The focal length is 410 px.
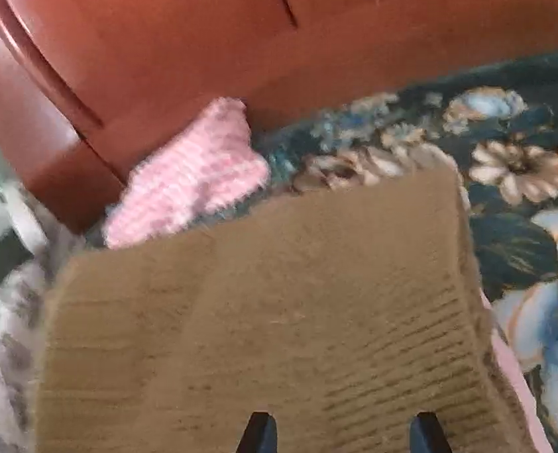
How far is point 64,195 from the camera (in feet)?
1.74

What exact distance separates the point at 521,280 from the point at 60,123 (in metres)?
0.53

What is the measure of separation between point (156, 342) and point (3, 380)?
30.9 centimetres

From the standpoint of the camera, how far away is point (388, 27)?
423mm

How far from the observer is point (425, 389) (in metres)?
0.12

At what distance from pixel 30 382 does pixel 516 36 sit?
0.72m

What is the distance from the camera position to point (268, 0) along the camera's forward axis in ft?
1.31

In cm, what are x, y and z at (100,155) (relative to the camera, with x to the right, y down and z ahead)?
(-24.0, -10.5, 50.4)

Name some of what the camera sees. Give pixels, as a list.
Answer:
- brown knitted cloth (275, 340)

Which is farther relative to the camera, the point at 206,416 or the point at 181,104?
the point at 181,104

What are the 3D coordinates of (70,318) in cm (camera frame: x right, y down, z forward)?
(-12.9, 4.9, 22.0)

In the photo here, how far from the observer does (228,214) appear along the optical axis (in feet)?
1.47

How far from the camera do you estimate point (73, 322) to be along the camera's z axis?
21.9 centimetres

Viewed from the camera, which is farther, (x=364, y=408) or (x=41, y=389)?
(x=41, y=389)

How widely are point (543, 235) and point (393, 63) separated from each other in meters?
0.28

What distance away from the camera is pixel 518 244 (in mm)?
283

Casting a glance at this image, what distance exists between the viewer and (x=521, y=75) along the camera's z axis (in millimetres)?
408

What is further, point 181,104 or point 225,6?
point 181,104
